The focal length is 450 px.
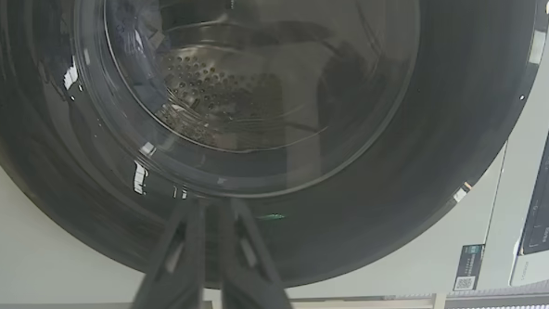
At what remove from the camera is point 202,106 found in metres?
0.42

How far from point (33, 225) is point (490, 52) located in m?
0.47

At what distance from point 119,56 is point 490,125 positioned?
324mm

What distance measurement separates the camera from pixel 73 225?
1.372 ft

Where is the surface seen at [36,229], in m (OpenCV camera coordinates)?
(-0.260, 0.084, 0.470)

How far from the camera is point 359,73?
40.6 centimetres

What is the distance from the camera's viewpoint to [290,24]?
393 mm

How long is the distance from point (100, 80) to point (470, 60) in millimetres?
317

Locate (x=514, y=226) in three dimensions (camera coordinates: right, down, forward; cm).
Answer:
(24.7, 7.5, 48.7)

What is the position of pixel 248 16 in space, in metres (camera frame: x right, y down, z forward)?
(-0.021, -0.118, 0.389)

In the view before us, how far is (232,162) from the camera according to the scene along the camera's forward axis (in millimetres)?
447

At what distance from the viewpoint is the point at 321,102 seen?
0.42 metres

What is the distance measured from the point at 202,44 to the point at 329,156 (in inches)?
6.18

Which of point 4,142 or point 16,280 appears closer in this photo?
point 4,142

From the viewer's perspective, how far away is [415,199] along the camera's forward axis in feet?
1.38

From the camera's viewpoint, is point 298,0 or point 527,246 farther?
point 527,246

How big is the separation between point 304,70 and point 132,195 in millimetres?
202

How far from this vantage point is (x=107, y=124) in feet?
1.35

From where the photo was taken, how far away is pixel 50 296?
1.691ft

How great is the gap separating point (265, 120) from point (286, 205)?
0.282 feet

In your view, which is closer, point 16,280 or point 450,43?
point 450,43
